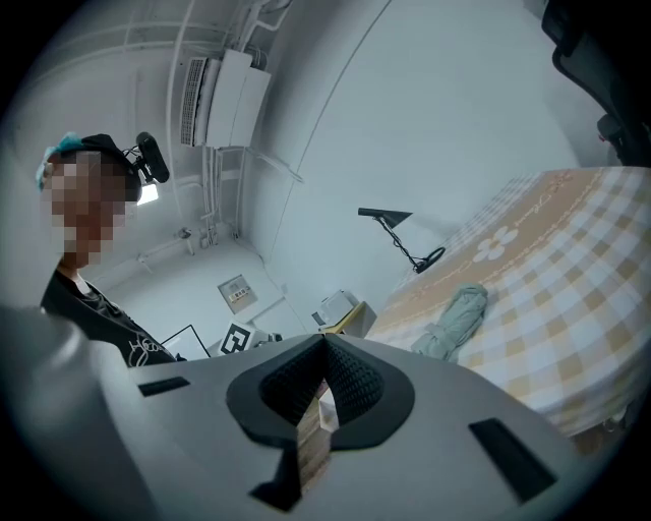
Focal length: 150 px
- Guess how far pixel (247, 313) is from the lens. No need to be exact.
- Around 86 in
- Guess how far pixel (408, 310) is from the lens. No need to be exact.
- Around 22 in
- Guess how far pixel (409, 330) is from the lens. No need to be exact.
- Around 17 in
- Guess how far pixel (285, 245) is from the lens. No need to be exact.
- Around 83 in
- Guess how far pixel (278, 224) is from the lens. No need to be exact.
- Around 80 in
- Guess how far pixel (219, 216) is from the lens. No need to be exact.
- Around 88 in
